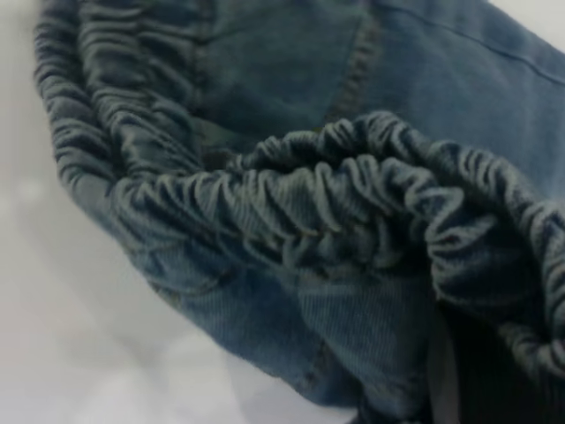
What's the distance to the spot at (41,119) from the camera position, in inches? 6.3 inches
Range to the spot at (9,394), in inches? 6.3 inches
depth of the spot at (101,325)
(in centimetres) 16.8 centimetres
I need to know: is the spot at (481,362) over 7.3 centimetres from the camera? Yes
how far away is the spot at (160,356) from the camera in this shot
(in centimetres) 17.5 centimetres
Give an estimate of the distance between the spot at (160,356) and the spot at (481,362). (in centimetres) 11.0 centimetres
